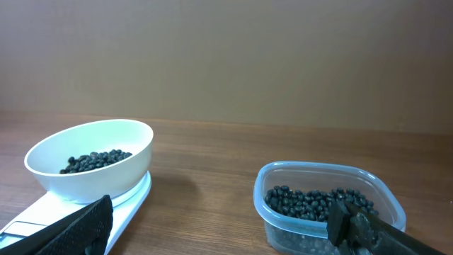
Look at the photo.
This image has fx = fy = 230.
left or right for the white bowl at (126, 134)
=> left
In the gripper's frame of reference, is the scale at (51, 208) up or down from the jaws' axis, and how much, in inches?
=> 7 inches down
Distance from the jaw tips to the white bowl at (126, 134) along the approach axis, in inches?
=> about 12 inches
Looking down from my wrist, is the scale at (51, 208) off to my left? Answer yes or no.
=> yes
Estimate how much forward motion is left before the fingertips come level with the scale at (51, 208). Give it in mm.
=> about 172 millimeters
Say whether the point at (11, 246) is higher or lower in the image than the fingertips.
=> lower
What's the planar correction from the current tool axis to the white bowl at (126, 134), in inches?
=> 7 inches left; 4 inches down
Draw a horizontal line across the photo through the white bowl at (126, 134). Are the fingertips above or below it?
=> below
